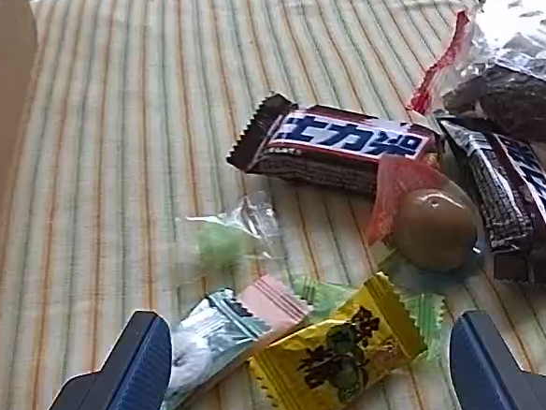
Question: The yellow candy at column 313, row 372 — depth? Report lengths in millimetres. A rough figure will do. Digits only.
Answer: 152

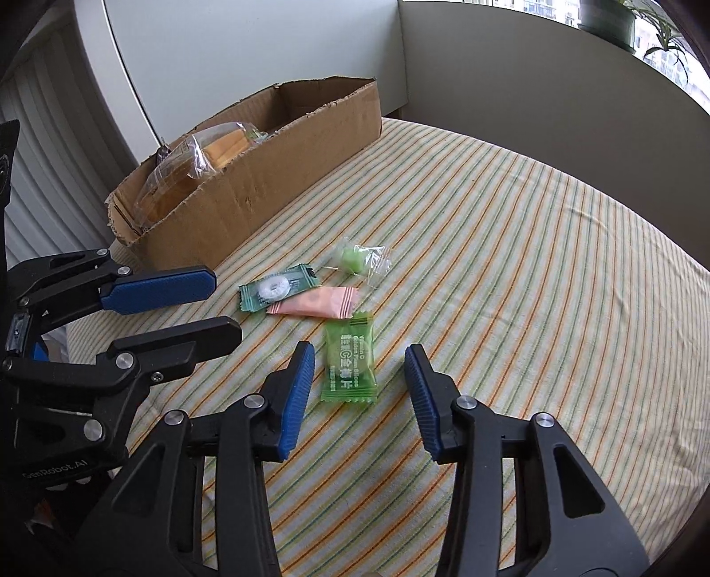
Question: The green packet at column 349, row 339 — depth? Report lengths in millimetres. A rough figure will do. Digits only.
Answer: 131

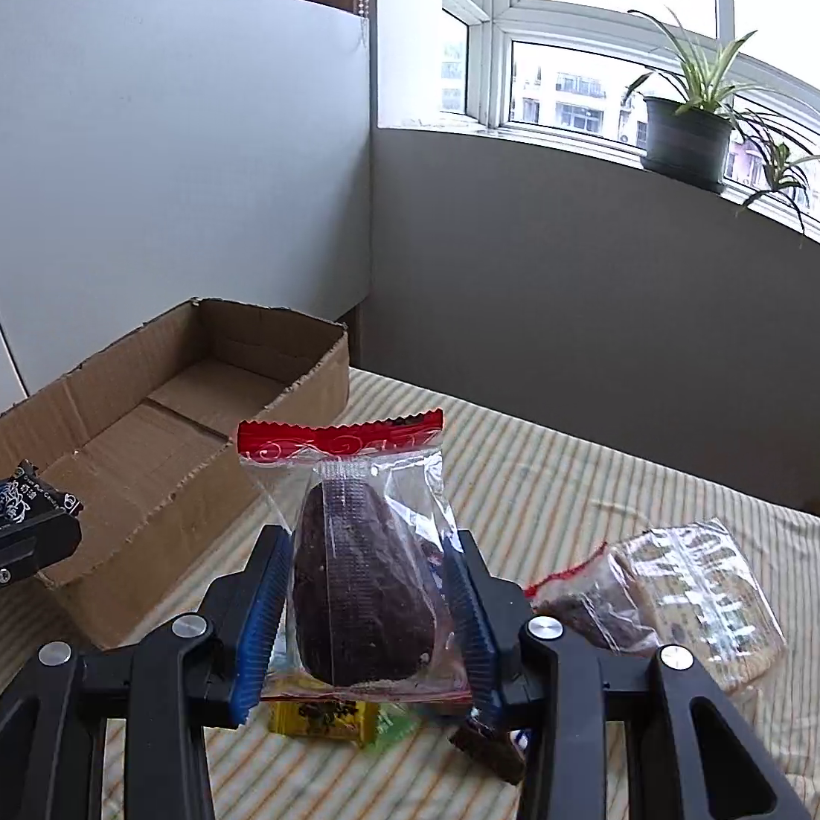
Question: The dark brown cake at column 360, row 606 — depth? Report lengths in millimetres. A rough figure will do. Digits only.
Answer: 90

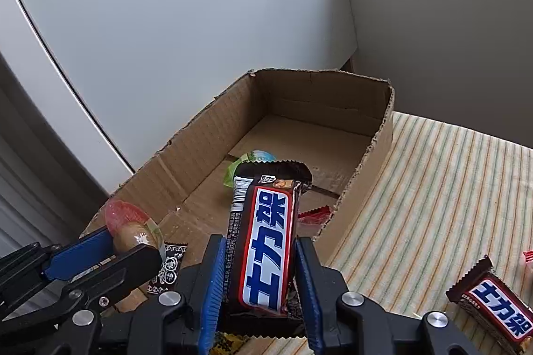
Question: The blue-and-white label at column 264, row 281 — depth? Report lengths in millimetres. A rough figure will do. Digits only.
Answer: 101

